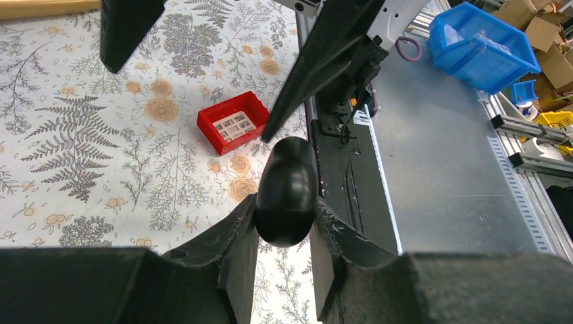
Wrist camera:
1. Determine the distance from the surface at (x=113, y=23) to the surface at (x=376, y=63). Roughly is fine.
39 centimeters
2. How do the surface at (x=113, y=23) and the surface at (x=22, y=131) compare, which is closer to the camera?
the surface at (x=113, y=23)
3. Looking at this photo, what's the depth of the surface at (x=284, y=279)? Roughly is fine.
38 centimeters
4. Depth of the surface at (x=376, y=63) from the viewer? Roughly is fine.
45 centimeters
5. Need depth of the surface at (x=415, y=228) from the camera. Roughly is fine.
49 centimeters
6. How far away from the viewer does the surface at (x=359, y=25) sit? Roughly is fine.
15 centimeters
7. What depth would a depth sensor at the camera report for the surface at (x=341, y=57)? Roughly is fine.
17 centimeters
